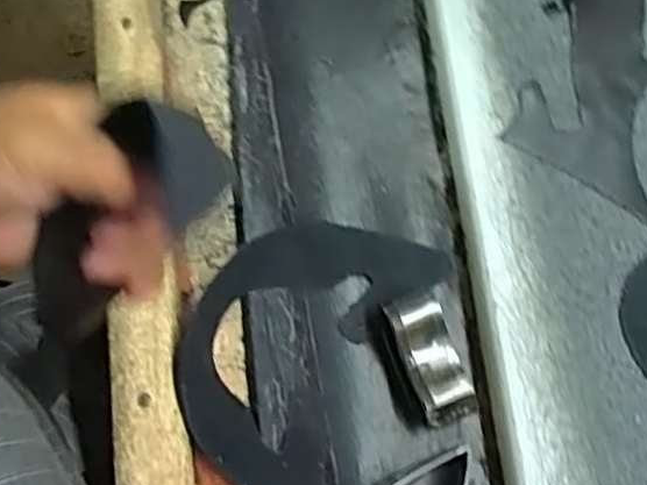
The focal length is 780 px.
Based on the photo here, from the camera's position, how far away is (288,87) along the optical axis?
53.0 cm

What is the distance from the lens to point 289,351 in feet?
1.537

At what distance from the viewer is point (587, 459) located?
450 millimetres

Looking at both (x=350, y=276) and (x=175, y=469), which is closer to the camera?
(x=175, y=469)

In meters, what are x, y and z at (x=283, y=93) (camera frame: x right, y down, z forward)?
(-0.027, -0.101, 0.528)

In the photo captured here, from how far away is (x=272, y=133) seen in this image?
51.3cm

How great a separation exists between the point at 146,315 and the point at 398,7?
297mm

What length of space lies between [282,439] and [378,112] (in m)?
0.231

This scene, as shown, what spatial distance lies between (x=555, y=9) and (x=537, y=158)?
11.1 centimetres

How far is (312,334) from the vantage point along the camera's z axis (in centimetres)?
47.7

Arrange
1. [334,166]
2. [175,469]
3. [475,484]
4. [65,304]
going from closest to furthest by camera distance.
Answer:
[65,304], [175,469], [475,484], [334,166]

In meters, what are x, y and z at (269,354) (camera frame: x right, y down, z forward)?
(-0.032, 0.066, 0.464)

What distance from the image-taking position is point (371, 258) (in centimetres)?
50.1

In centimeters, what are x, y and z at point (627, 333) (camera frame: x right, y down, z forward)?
(18.2, 5.4, 47.1)

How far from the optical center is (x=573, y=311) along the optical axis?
47.5 cm

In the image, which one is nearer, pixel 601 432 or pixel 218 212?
pixel 601 432

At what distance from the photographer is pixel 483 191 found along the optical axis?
0.493 metres

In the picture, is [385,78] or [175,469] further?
[385,78]

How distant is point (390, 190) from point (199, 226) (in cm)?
12.8

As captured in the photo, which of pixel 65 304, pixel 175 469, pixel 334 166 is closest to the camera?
pixel 65 304

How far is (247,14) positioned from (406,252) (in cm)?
19.8

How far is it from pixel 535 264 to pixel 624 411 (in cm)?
9.8

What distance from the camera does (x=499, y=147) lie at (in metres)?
0.502
